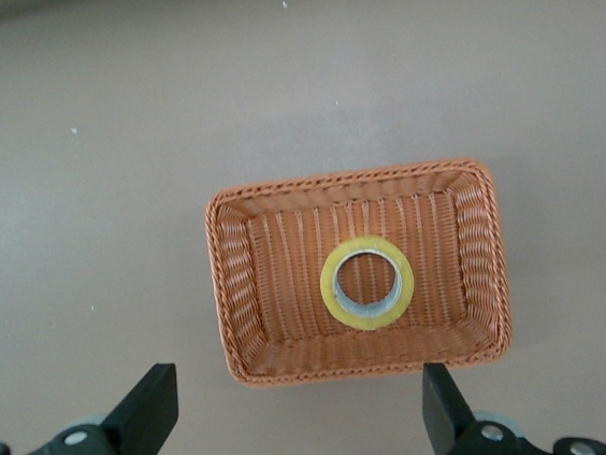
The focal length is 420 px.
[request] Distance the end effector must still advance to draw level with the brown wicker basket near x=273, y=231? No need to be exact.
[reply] Roughly 39 centimetres
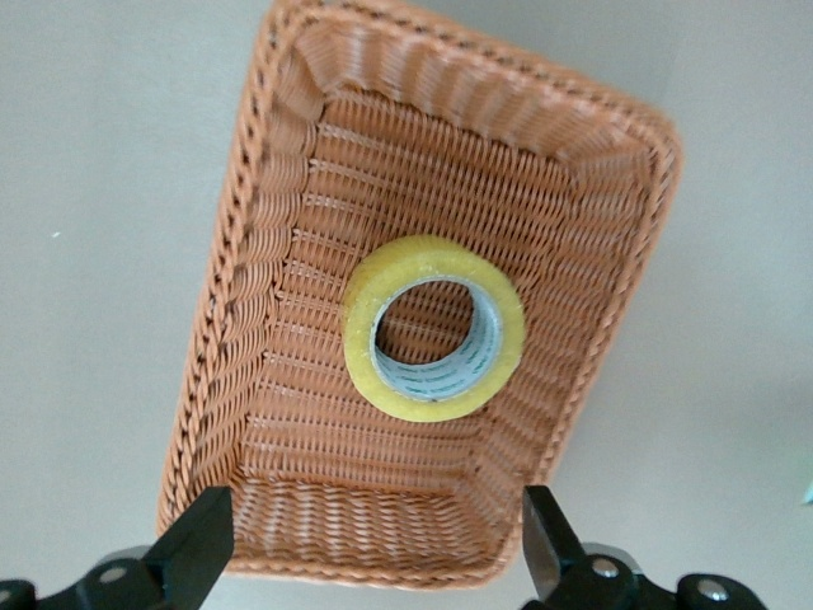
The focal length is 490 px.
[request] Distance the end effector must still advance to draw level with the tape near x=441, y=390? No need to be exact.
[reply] Roughly 15 centimetres
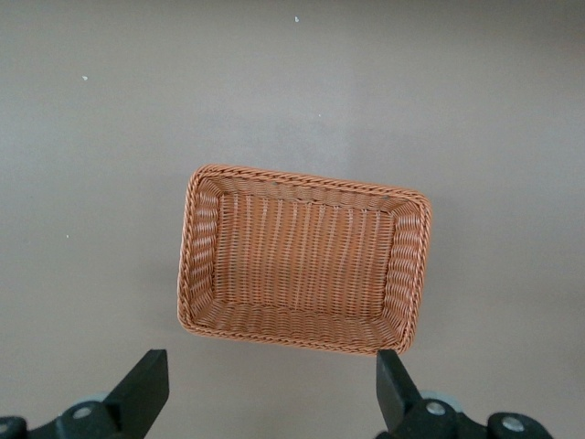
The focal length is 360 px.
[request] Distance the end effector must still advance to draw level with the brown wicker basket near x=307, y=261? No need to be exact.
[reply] Roughly 39 centimetres
